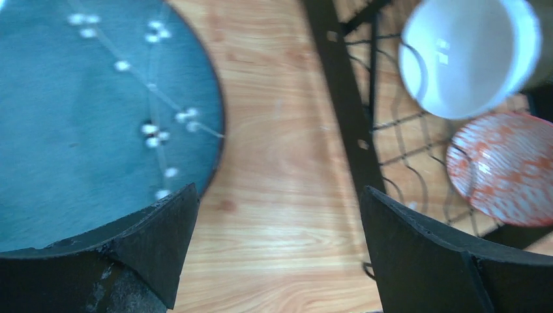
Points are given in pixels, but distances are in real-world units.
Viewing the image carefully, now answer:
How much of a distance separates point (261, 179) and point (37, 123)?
174mm

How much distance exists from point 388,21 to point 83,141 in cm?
32.6

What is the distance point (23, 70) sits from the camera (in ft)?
0.610

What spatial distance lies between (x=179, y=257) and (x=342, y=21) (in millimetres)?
213

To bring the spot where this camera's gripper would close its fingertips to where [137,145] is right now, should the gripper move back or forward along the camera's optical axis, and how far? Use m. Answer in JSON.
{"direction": "forward", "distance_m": 0.054}

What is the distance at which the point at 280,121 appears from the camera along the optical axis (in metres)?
0.281

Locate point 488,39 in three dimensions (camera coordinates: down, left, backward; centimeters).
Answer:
(-10.8, -18.6, -25.1)

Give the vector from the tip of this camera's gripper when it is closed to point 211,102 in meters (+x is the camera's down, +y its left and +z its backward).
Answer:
(-0.059, 0.050, -0.057)

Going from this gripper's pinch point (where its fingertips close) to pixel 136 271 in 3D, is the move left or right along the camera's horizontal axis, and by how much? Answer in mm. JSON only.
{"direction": "left", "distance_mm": 42}

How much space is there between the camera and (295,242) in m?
0.284

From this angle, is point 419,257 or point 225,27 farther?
point 225,27

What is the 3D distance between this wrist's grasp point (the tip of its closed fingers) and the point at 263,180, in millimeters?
127

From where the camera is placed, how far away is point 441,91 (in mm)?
299

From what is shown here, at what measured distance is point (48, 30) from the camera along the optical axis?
18.9cm

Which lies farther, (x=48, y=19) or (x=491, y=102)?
(x=491, y=102)

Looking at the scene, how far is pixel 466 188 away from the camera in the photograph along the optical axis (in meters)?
0.334

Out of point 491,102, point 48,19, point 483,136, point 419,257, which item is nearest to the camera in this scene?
point 419,257

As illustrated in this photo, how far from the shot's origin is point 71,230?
18.7 cm

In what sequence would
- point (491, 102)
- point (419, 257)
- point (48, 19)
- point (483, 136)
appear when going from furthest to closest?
point (483, 136) > point (491, 102) > point (48, 19) > point (419, 257)

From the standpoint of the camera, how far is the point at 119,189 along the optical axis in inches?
7.83

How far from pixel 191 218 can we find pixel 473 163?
1.117ft

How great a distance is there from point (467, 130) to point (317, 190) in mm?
190

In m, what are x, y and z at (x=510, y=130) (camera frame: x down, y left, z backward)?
(-0.032, -0.253, -0.308)

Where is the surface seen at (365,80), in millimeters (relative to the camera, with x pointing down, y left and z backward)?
(-87, -93, -312)

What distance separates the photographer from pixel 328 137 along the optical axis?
29.7cm

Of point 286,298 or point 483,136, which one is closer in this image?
point 286,298
